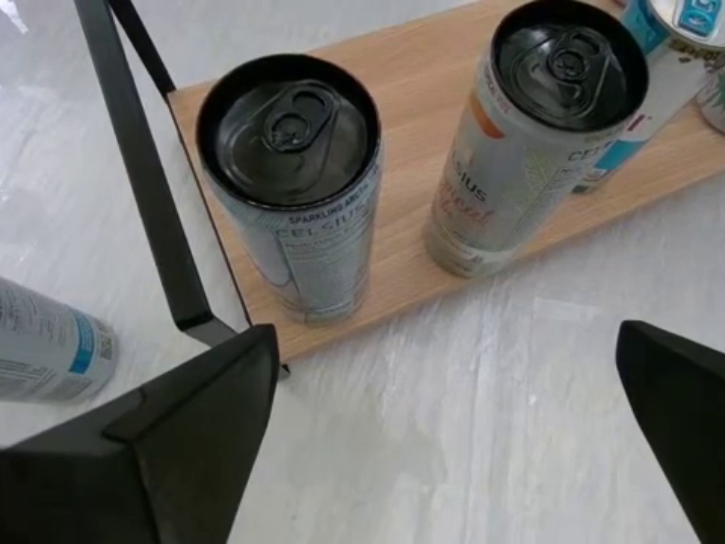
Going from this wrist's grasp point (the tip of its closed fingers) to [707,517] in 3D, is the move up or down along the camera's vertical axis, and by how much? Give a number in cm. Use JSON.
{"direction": "down", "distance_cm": 2.3}

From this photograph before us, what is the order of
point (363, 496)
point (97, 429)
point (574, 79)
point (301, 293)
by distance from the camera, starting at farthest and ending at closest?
point (363, 496), point (301, 293), point (574, 79), point (97, 429)

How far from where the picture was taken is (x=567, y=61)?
0.160m

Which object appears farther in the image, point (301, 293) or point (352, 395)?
point (352, 395)

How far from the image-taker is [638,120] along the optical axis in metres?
0.238

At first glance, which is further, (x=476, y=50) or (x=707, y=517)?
(x=476, y=50)

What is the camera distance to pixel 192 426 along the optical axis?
0.071 metres

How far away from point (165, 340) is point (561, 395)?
0.263 m

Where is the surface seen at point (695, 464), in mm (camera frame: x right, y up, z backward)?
(58, -34, -80)

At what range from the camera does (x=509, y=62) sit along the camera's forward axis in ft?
0.526

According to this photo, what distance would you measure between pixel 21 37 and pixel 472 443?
0.459 metres

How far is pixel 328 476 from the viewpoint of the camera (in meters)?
0.302

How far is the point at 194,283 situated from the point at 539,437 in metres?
0.249

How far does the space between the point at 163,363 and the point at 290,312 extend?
105 mm

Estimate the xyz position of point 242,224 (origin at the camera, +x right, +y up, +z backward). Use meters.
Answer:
(-0.037, 0.015, -0.156)

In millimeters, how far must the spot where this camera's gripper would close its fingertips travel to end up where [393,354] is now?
221

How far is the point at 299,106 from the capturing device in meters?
0.151

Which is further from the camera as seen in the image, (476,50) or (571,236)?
(476,50)

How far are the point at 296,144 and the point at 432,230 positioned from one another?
0.484 feet

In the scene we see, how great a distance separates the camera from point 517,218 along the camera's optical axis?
217 millimetres

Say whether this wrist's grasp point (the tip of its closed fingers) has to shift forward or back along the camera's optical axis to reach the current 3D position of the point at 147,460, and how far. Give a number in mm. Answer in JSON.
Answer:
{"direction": "back", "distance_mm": 47}

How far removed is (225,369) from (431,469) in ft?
0.835

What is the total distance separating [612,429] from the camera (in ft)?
1.019

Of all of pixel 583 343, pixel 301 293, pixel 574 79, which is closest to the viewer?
pixel 574 79

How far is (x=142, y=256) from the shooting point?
34.7 cm

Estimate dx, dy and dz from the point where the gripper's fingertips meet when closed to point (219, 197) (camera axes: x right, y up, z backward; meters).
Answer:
(-0.062, 0.041, -0.043)

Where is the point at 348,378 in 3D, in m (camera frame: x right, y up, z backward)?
(-0.009, -0.069, -0.321)
